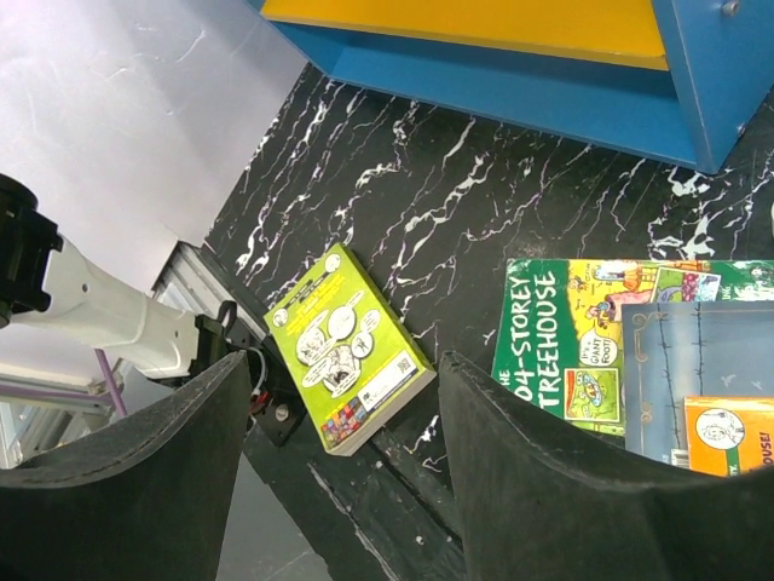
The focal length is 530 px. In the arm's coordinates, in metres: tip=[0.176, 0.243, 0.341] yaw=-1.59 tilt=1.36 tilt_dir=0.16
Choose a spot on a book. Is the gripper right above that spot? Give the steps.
Book: at (360, 368)
Spot straight below the gripper: (619, 461)
Error right in the image ≈ -0.215 m
Error up in the image ≈ 0.106 m
Image right, in the arm's axes = (cos(yaw), sin(yaw)) = (cos(-1.59), sin(-1.59)) = (-0.019, -1.000)
Image up, in the arm's axes = (-sin(yaw), cos(yaw)) = (1.000, -0.019)
Move = error right × image right + error up × image up = -0.215 × (-0.019, -1.000) + 0.106 × (1.000, -0.019) = (0.110, 0.213) m
New position = tip + move = (0.176, 0.243) + (0.110, 0.213) = (0.286, 0.456) m
Length of the move = √(0.110² + 0.213²) = 0.240 m
Lined up (within 0.02 m)? 0.240 ≥ 0.02, so no
